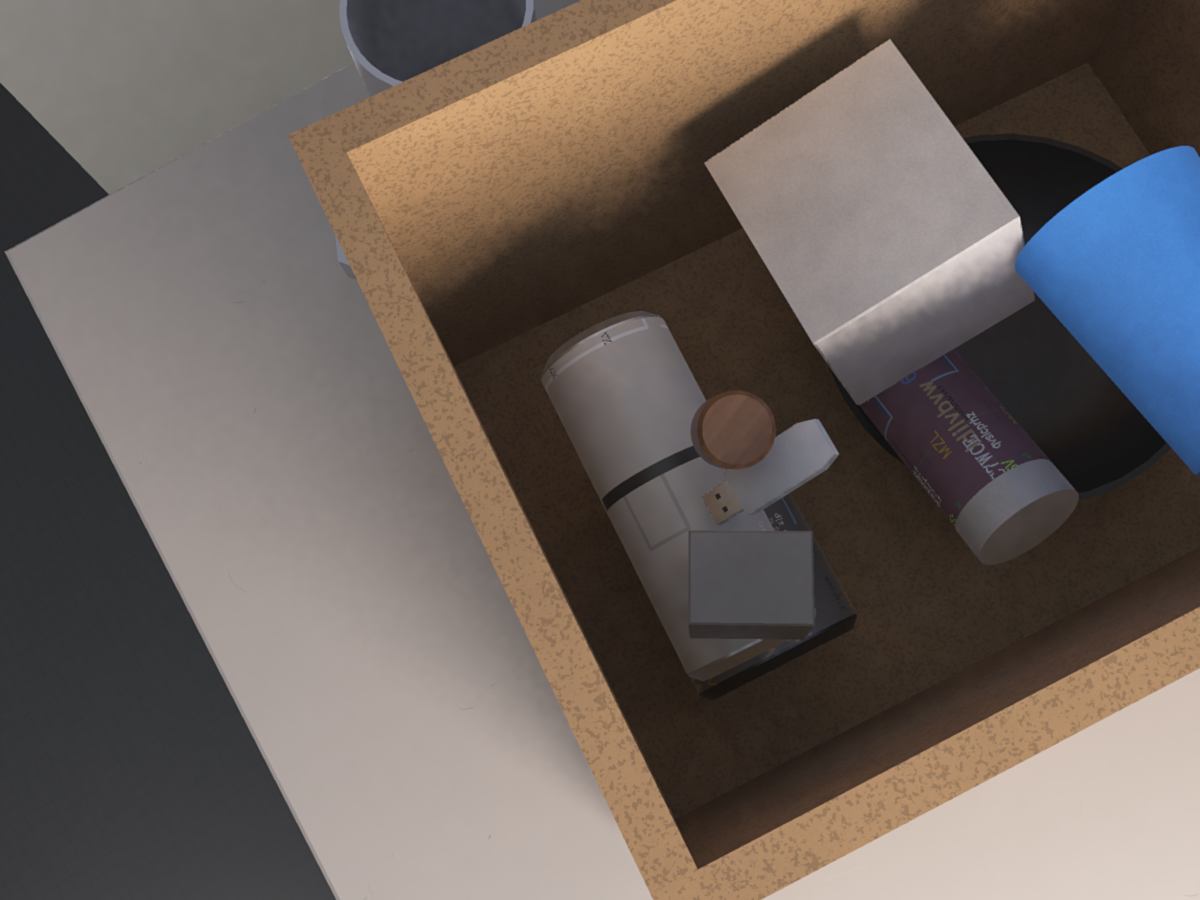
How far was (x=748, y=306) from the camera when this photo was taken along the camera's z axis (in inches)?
22.96

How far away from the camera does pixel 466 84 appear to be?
374 mm

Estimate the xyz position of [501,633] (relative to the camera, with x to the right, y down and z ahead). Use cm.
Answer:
(-4.5, 8.4, 55.3)

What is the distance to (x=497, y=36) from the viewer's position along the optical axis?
0.59 meters

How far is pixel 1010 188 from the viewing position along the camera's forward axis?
0.57 m

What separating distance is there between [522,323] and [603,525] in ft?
0.34

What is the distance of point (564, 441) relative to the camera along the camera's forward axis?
0.57 m

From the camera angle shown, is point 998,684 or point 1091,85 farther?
point 1091,85

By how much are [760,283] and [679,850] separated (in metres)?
0.33

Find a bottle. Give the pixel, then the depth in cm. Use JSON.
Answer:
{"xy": [973, 459], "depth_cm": 44.8}

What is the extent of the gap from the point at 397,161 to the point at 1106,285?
0.755ft

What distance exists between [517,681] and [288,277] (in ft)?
0.75

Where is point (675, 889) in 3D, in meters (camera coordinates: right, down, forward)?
(0.020, 0.115, 0.317)

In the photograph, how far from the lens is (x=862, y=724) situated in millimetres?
522

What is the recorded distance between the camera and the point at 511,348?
58.2cm

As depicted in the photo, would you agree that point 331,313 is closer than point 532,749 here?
No

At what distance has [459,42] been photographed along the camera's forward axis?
598mm

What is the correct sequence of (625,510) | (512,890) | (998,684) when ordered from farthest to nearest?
(512,890) → (625,510) → (998,684)

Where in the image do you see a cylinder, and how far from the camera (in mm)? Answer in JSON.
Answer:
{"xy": [733, 430], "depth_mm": 394}
